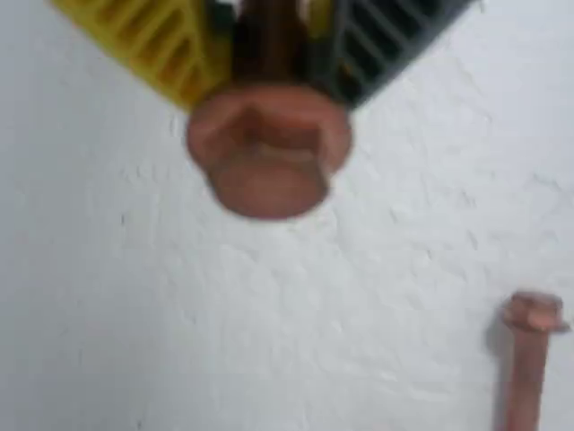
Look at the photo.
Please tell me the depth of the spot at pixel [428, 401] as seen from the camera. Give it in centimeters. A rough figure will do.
around 26 centimeters

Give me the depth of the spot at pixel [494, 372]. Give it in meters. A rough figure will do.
around 0.26 meters

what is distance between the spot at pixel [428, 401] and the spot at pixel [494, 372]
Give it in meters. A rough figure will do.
around 0.05 meters

